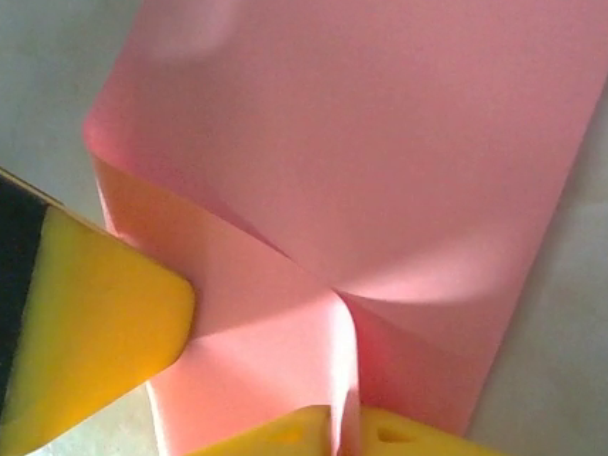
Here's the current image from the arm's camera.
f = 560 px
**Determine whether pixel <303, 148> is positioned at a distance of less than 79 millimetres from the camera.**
no

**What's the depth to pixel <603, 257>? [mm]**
77

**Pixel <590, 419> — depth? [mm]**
77

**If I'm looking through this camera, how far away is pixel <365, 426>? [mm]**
80

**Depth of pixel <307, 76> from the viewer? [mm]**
103

